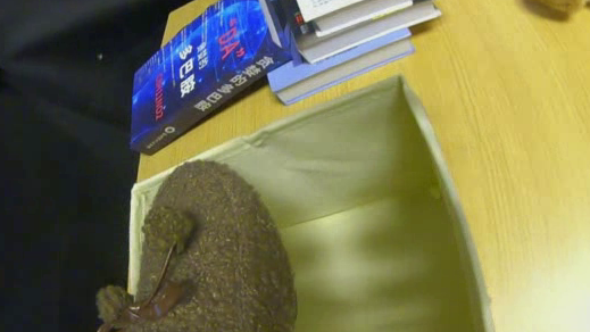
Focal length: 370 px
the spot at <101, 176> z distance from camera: 0.83 m.
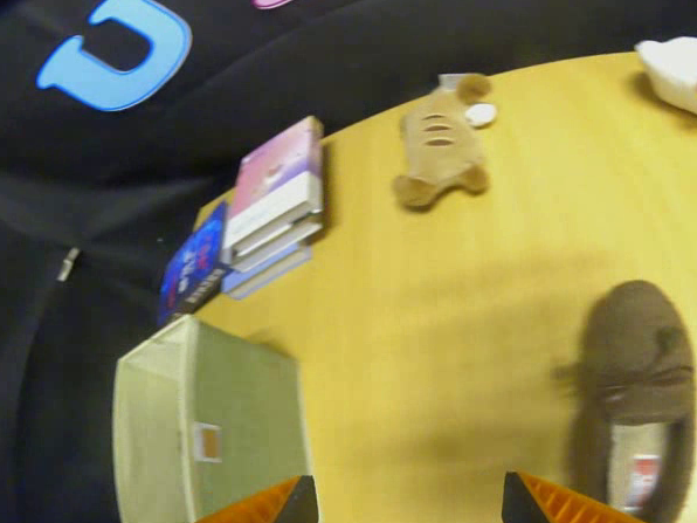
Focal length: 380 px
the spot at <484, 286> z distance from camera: 0.37 m.
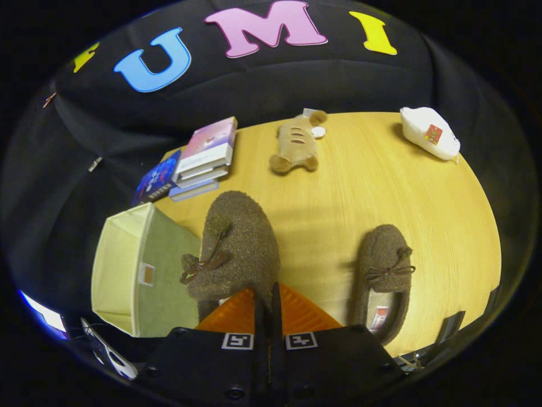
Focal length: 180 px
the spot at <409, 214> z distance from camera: 0.29 m.
